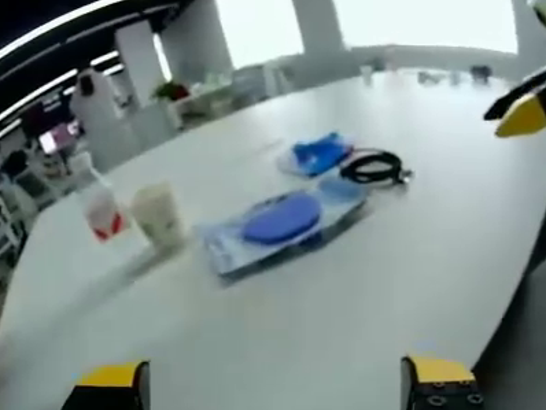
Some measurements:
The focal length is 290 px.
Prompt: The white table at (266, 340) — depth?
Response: That's 9.1 inches.

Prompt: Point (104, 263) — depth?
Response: That's 16.2 inches.

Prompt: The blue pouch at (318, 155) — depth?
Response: That's 21.0 inches.

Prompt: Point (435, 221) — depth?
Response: That's 12.4 inches.

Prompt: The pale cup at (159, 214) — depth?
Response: That's 14.5 inches.

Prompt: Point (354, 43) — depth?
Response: That's 100.3 inches.

